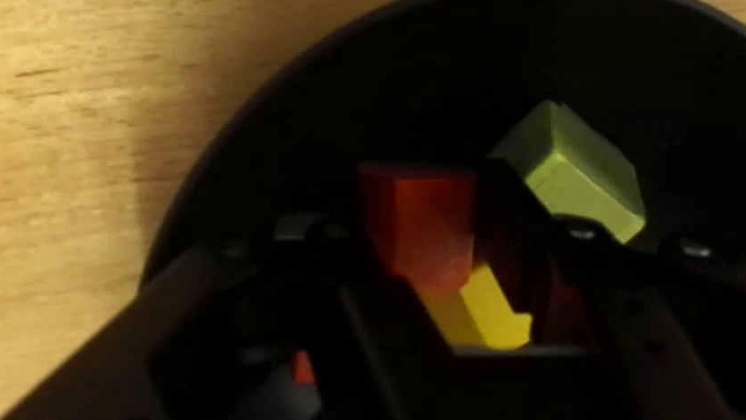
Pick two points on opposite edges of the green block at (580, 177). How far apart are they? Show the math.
Physical span ≈ 4.1 cm
Edges: (520, 122), (639, 231)
Span in pixels = √((639 − 520)² + (231 − 122)²) = 161 px
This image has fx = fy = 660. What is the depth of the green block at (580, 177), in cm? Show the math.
Depth = focal length × physical span / span in pixels = 660 × 4.1 / 161 = 16.8 cm
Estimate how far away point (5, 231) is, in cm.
18.8
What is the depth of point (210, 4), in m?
0.185
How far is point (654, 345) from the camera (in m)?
0.088
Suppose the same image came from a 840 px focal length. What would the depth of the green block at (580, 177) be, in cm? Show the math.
Depth = focal length × physical span / span in pixels = 840 × 4.1 / 161 = 21.4 cm
